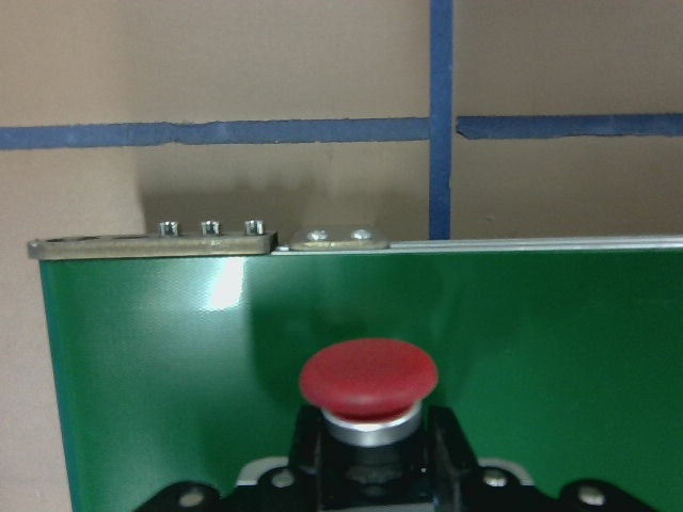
Estimate the camera's range to the point at (510, 178). [millimetres]

The scene depth at the point at (510, 178) is 229 mm.

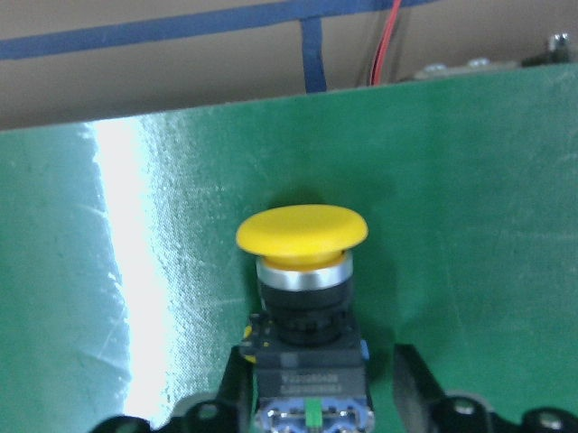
Estimate the camera's range to the point at (217, 413). [millimetres]

The scene depth at the point at (217, 413) is 108 mm.

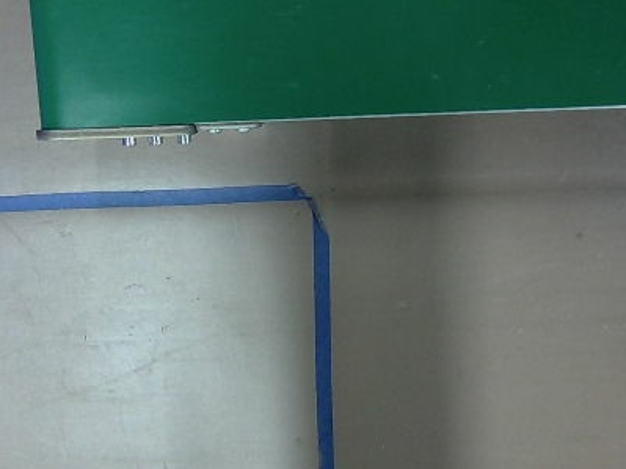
Estimate the camera's range to the point at (399, 349). [millimetres]

The scene depth at the point at (399, 349) is 468 mm.

